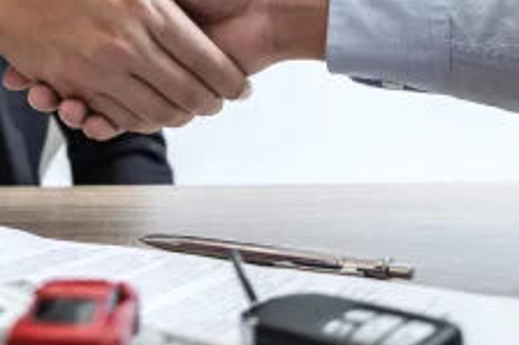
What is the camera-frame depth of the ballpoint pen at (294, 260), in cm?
49.9
